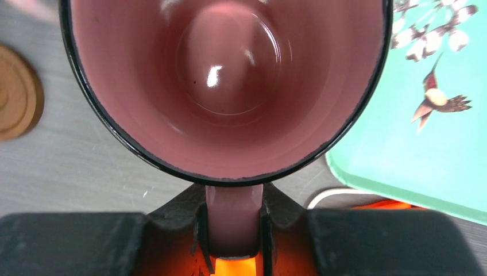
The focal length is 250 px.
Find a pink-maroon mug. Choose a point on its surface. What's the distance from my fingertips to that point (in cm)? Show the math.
Where the fingertips would meet: pixel (235, 171), depth ≈ 14.9 cm
Pink-maroon mug: pixel (227, 84), depth ≈ 16.6 cm
Forward = object depth − fingertip depth = 16.6 − 14.9 = 1.7 cm
Right of the fingertips ≈ -0.6 cm
Down from the fingertips ≈ -5.6 cm
Total distance = √(forward² + right² + down²) = √(1.7² + (-0.6)² + (-5.6)²) = 5.9 cm
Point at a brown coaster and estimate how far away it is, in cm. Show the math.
Location: (20, 86)
Opposite edges: (21, 57), (21, 134)
Size in the image = 134 − 57 = 77 px
Physical size ≈ 8.4 cm
Depth = focal length × physical size / size in the image = 250 × 8.4 / 77 = 27.3 cm
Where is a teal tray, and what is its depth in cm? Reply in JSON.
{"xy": [414, 161], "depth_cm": 27.5}
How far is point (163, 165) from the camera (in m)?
0.074
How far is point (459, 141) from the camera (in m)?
0.269
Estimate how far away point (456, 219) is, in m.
0.285
